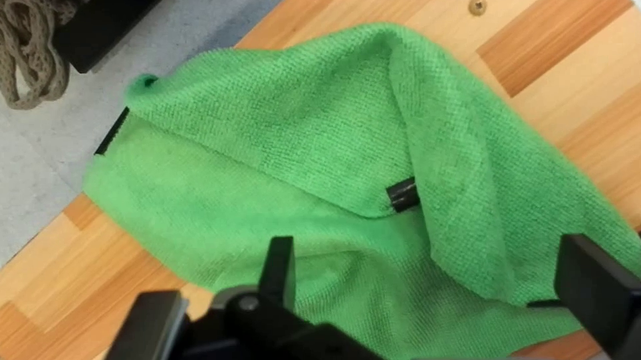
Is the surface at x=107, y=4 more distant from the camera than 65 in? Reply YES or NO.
NO
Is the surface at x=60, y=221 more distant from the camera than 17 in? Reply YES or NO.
NO
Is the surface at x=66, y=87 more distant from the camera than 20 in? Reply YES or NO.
YES
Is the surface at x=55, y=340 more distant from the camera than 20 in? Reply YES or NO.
NO
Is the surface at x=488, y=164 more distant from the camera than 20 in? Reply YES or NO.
NO
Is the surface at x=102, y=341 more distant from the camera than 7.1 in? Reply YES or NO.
YES
